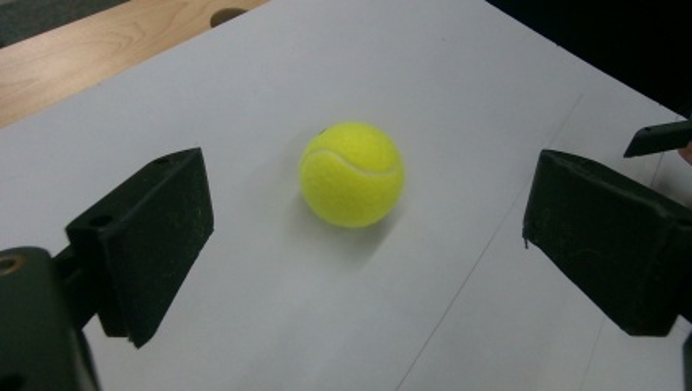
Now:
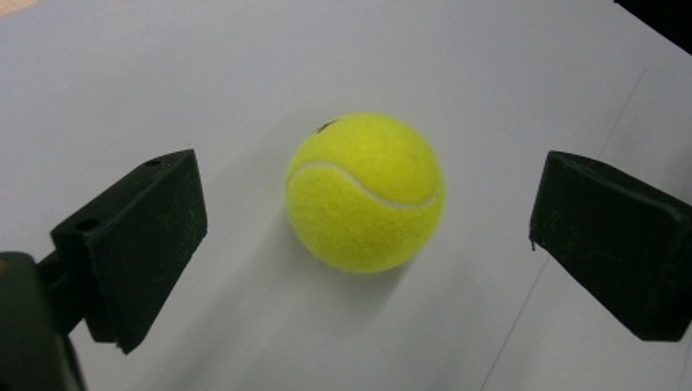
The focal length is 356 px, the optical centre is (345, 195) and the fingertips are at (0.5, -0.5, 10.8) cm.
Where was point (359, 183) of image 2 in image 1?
[344, 159]
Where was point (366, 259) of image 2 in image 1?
[351, 211]
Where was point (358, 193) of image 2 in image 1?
[343, 165]
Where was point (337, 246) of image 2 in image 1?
[332, 202]
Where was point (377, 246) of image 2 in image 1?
[357, 200]
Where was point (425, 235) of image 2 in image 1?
[390, 195]
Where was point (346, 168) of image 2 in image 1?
[336, 151]
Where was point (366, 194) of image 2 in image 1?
[348, 166]
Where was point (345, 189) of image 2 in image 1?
[335, 164]
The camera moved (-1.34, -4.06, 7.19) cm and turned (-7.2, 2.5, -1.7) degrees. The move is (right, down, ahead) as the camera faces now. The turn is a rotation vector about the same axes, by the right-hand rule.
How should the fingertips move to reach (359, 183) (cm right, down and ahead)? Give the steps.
In image 1: (344, 159)
Lens distortion: small
Corrected for the turn = (344, 159) rotated by (7.2, -2.5, 1.7) degrees = (330, 113)
Parallax in y = 113 - 183 = -70 px
Pixels from centre = 113 - 195 = -82 px
Depth = (focal length * move down - pixels from centre * move ahead) / parallax = (356 * (-4.06) - (-82) * 7.19) / (-70) = (-1445.36 - (-589.58)) / (-70) = -855.78 / (-70) = 12.2 cm
Right of the camera = (x - centre x) * depth / focal length = (359 - 345) * 12.2 / 356 = 0.5 cm
Down from the camera = (y - centre y) * depth / focal length = (183 - 195) * 12.2 / 356 = -0.4 cm
From the fingertips = (right, down, depth) - fingertips = (0.5, -0.4, 12.2) - (0.5, -0.5, 10.8) = (0.0, 0.1, 1.4) cm
Between the fingers? maybe
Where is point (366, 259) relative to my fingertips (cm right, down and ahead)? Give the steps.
In image 1: (351, 211)
Lens distortion: small
Corrected for the turn = (351, 211) rotated by (7.2, -2.5, 1.7) degrees = (336, 166)
Parallax in y = 166 - 259 = -93 px
Pixels from centre = 166 - 195 = -29 px
Depth = (focal length * move down - pixels from centre * move ahead) / parallax = (356 * (-4.06) - (-29) * 7.19) / (-93) = (-1445.36 - (-208.51)) / (-93) = -1236.85 / (-93) = 13.3 cm
Right of the camera = (x - centre x) * depth / focal length = (366 - 345) * 13.3 / 356 = 0.8 cm
Down from the camera = (y - centre y) * depth / focal length = (259 - 195) * 13.3 / 356 = 2.4 cm
From the fingertips = (right, down, depth) - fingertips = (0.8, 2.4, 13.3) - (0.5, -0.5, 10.8) = (0.3, 2.9, 2.5) cm
Between the fingers? no
